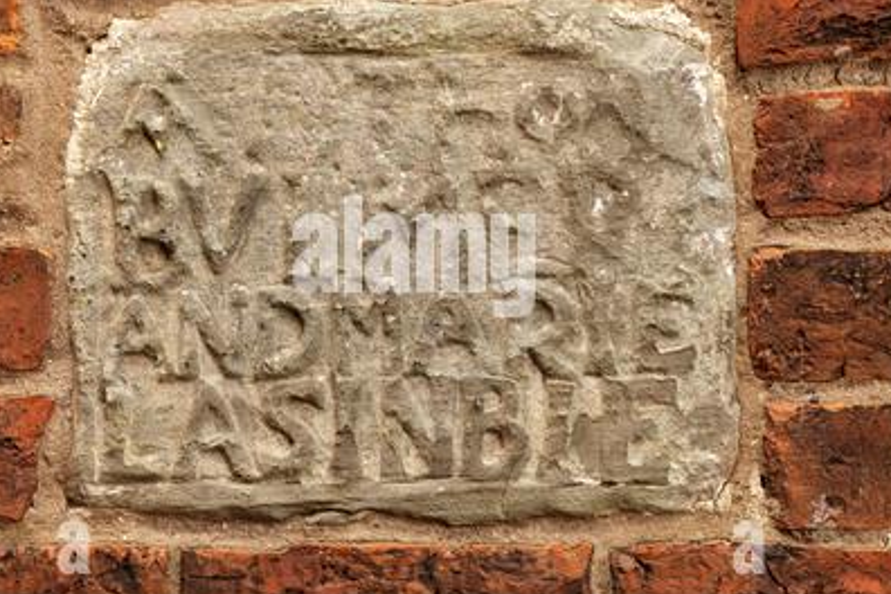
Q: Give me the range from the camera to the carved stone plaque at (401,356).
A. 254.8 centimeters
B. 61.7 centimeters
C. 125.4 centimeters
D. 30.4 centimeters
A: C
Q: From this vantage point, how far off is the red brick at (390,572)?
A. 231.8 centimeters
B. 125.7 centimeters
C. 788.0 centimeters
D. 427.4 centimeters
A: B
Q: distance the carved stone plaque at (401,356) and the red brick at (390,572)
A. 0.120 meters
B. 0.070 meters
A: A
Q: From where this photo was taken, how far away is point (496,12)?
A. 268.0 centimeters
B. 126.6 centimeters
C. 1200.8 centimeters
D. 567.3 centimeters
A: B
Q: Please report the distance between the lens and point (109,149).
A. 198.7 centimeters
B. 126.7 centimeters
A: B
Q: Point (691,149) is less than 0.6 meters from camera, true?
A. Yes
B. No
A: B
